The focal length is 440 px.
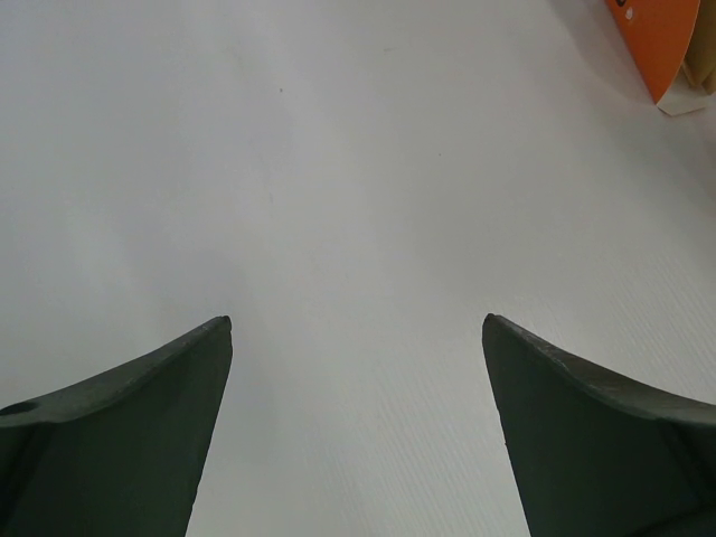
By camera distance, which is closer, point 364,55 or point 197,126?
point 197,126

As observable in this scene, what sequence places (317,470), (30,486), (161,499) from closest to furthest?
(30,486) < (161,499) < (317,470)

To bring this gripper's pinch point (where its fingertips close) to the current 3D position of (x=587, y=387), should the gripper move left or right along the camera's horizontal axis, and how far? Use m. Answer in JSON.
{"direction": "right", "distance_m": 0.045}

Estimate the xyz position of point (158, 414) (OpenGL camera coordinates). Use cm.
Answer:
(-4.5, -3.3, -9.4)

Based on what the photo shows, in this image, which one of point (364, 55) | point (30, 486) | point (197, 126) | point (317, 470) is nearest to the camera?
point (30, 486)

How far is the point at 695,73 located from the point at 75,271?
0.56 meters

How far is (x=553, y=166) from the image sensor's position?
1.247ft

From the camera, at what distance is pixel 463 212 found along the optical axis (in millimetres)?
365

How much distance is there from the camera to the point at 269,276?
0.34 meters

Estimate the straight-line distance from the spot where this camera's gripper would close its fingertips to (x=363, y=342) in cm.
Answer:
18.8

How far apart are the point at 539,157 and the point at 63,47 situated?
1.434 ft

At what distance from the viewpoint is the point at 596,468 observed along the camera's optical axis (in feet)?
0.25

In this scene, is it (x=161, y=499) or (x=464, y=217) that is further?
(x=464, y=217)

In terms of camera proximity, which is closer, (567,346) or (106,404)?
(106,404)

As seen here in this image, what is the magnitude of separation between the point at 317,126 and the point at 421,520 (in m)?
0.32

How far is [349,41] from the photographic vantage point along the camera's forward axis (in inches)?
15.88

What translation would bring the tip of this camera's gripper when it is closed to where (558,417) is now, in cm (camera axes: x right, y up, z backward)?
(4.3, -1.5, 5.9)

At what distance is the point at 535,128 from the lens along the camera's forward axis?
38.9 centimetres

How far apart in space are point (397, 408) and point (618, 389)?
0.838ft

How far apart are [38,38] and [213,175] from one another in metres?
0.21

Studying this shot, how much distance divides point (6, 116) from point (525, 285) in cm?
45.9

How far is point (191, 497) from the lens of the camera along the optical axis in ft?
0.36

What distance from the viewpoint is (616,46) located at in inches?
16.42

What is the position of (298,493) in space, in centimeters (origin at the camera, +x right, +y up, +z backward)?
(-4.6, -16.3, -30.3)

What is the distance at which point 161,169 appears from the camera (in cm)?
36.2

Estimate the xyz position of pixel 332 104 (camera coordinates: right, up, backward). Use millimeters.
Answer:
(-27, 141, -385)

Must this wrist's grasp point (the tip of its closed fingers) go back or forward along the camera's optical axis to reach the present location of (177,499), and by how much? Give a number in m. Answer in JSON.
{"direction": "back", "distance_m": 0.047}
